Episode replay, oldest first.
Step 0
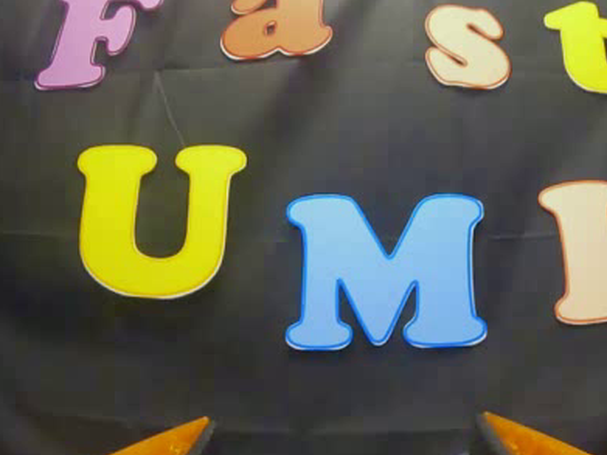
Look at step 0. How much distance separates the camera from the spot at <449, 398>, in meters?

Estimated at 0.805 m.

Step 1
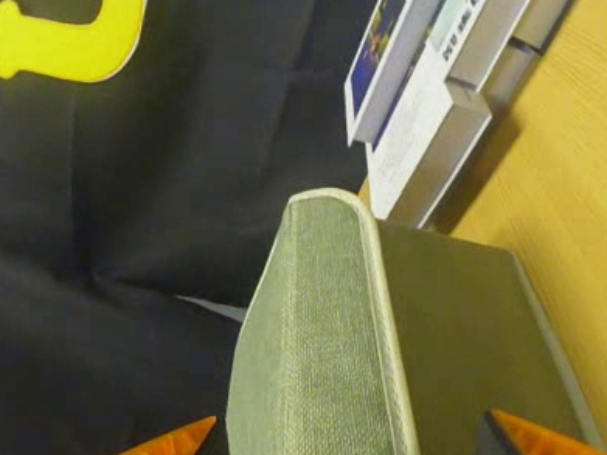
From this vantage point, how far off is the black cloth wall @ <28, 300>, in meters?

It's about 1.004 m away.

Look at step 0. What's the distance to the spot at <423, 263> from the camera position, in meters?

Looks like 0.857 m.

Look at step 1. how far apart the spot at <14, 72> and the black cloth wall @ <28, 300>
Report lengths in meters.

Around 0.551 m.

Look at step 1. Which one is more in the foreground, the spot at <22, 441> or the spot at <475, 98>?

The spot at <475, 98> sits closer.

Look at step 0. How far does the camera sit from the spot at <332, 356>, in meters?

That's 0.845 m.

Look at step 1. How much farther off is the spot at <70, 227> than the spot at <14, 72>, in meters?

The spot at <70, 227> is farther by 0.256 m.

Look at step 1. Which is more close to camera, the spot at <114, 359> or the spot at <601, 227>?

The spot at <601, 227> is nearer.

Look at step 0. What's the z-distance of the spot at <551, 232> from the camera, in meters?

The spot at <551, 232> sits about 0.837 m away.

